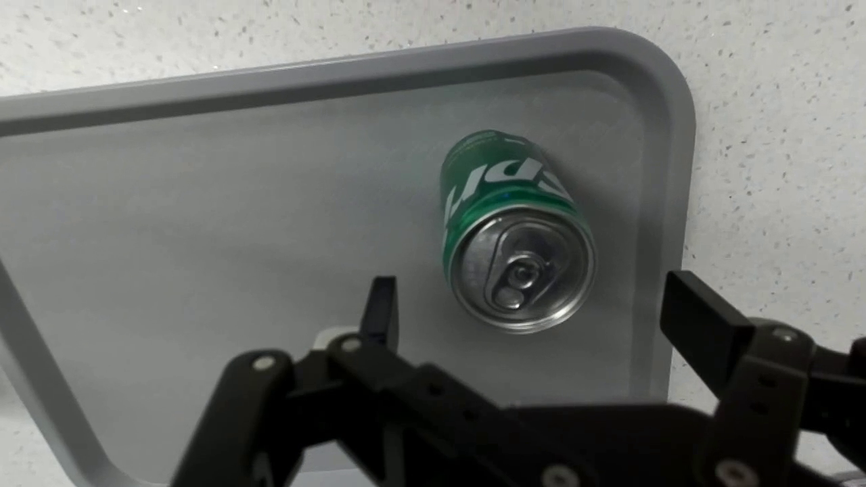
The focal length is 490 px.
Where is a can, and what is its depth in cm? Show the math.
Position in the image: (518, 245)
Opposite edges: (443, 233), (589, 229)
Apparent size = sqrt((589 - 443)^2 + (233 - 229)^2) = 146 px
Physical size: about 5.2 cm
Distance = focal length * physical size / apparent size = 490 * 5.2 / 146 = 17.5 cm
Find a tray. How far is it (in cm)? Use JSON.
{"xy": [218, 197], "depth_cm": 27.7}
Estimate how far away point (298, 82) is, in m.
0.237
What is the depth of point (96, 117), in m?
0.253
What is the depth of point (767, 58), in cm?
24.8
